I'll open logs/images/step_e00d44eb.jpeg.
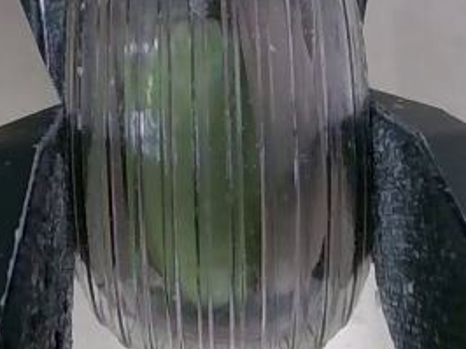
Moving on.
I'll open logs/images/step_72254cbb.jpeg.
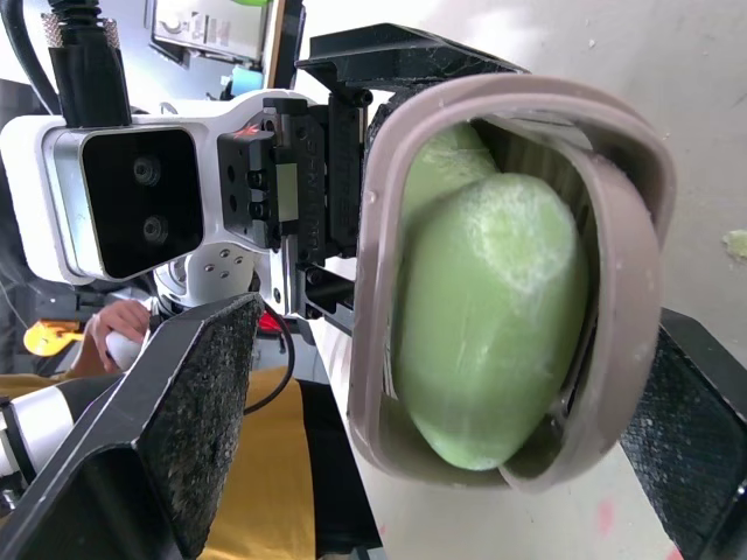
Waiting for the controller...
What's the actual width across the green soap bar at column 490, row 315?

2.4cm.

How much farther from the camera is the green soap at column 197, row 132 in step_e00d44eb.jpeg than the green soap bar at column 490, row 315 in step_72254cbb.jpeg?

2.5cm.

